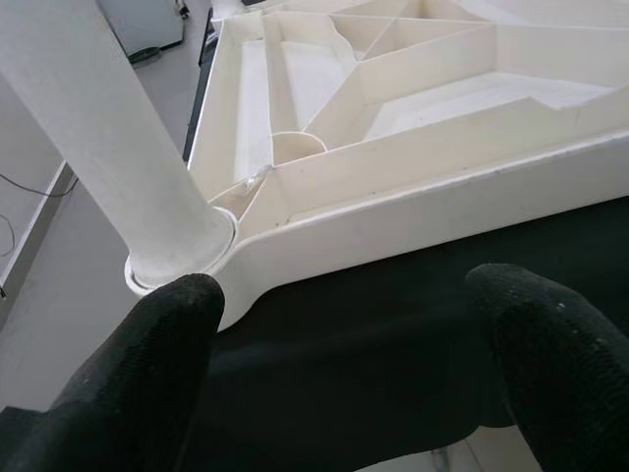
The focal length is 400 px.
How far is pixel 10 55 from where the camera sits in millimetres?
124

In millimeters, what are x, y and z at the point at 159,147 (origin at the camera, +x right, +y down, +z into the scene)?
(-66, -36, 159)

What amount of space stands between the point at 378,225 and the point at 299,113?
0.174 metres

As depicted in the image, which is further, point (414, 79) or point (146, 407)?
point (414, 79)

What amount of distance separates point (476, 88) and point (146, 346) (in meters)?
0.312

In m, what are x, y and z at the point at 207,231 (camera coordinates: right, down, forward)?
(-0.054, -0.003, 0.186)

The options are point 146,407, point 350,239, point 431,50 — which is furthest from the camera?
point 431,50

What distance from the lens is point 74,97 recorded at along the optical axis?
0.134 metres

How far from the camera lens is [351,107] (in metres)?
0.307

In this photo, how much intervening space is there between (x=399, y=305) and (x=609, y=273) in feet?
0.312

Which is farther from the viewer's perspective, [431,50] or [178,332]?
[431,50]

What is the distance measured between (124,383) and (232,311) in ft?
0.473

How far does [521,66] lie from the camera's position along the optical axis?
0.999ft

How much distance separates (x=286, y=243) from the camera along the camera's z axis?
0.193 meters

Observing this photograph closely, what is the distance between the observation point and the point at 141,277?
0.619 feet

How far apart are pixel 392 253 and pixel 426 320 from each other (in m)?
0.038

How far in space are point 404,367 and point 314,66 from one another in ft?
1.035

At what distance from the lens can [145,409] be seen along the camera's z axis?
63 millimetres

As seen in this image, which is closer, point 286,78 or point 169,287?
point 169,287

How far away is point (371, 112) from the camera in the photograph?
12.57 inches

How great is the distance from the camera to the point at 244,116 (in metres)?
0.357

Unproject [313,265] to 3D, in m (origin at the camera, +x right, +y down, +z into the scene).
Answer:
(-0.006, 0.014, 0.209)

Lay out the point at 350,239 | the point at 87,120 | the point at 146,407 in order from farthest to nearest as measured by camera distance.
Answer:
the point at 350,239, the point at 87,120, the point at 146,407
